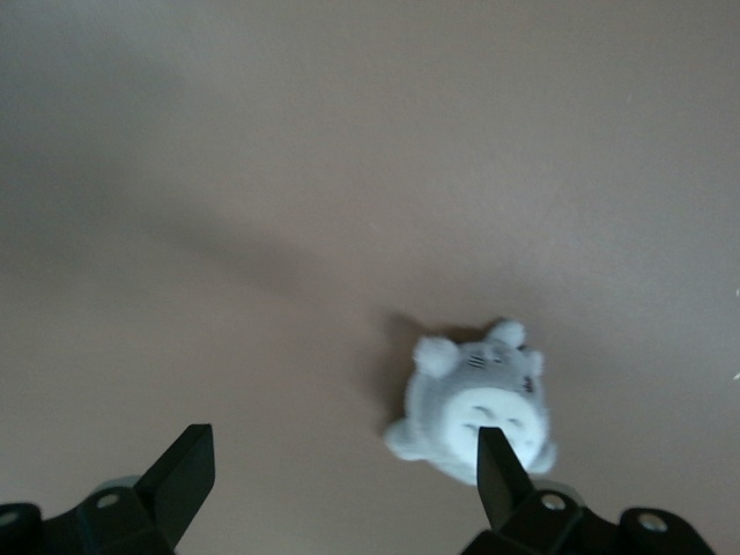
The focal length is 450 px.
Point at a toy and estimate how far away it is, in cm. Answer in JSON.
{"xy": [474, 399], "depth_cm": 25.9}
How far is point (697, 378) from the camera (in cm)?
33.5
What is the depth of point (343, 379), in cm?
31.2
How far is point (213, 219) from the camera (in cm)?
27.7
